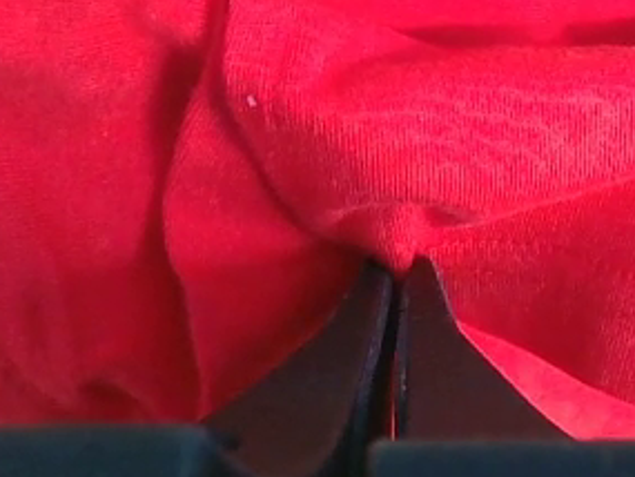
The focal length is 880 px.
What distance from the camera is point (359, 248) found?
0.14 meters

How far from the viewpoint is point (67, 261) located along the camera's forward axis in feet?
0.41

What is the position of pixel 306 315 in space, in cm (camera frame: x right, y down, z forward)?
(-0.1, 1.2, 13.8)

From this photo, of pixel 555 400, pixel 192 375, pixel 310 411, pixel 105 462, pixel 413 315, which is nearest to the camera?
pixel 105 462

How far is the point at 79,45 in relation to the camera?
0.11m

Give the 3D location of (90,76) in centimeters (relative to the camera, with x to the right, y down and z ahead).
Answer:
(-2.9, -2.1, 11.6)

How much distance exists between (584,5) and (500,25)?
0.75 inches

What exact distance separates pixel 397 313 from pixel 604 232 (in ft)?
0.12

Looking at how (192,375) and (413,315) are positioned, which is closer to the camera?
(413,315)

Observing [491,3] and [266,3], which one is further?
[491,3]

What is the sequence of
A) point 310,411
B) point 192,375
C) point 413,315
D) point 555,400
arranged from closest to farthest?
point 310,411 → point 413,315 → point 192,375 → point 555,400

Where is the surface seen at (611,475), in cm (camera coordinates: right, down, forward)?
(1.1, 0.9, 3.2)

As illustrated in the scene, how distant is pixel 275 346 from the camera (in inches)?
5.42

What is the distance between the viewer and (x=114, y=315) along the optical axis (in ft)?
0.42

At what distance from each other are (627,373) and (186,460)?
107mm

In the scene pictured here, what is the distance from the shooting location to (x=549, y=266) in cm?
13.7

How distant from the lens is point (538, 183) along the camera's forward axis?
129 millimetres

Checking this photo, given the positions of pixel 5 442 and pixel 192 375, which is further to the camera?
pixel 192 375

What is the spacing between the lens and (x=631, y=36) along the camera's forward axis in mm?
160

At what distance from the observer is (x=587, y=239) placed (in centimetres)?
13.3

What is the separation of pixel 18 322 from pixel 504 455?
0.334 ft

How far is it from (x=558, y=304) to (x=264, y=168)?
0.05 m
